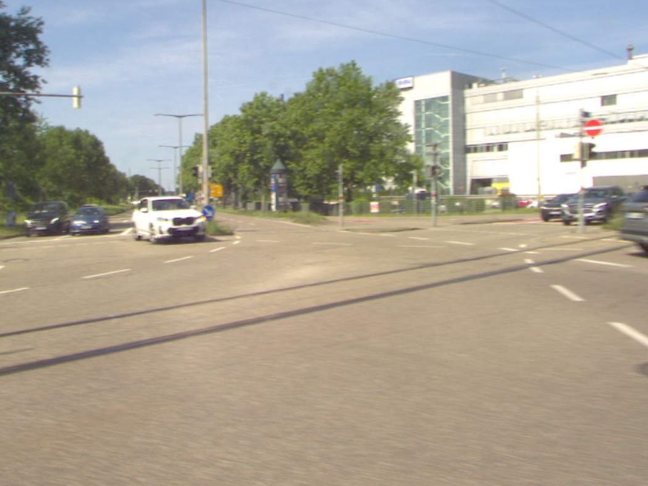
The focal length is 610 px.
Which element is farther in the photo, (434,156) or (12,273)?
(434,156)

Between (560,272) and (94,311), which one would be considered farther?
(560,272)

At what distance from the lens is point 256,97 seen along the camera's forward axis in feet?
218

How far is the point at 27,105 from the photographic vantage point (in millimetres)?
38524

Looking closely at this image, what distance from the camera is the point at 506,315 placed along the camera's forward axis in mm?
8082

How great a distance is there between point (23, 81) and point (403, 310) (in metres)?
36.5

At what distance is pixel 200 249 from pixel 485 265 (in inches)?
335

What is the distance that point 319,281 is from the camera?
11.0 metres

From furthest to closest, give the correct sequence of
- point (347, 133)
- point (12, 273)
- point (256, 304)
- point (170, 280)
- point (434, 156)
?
point (347, 133) → point (434, 156) → point (12, 273) → point (170, 280) → point (256, 304)

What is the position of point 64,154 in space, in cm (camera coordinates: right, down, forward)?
(-2653, -863, 5876)

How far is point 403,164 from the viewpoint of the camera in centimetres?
6687

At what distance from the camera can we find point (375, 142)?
64.1m

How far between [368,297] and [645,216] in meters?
7.73

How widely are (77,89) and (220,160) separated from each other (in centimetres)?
5378

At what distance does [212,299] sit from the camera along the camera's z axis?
9.06m

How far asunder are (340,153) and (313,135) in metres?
4.11

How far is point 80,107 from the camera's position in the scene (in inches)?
919

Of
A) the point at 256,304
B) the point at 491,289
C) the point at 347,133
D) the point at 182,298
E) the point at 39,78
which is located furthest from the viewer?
the point at 347,133

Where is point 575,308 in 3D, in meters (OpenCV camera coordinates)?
(3.16, 0.79, 8.61)

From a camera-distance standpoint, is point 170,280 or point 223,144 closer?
point 170,280

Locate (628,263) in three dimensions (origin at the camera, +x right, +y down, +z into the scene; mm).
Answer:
(6200, 372, 14034)

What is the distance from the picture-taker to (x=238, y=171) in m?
77.9

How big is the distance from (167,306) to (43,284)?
365 centimetres
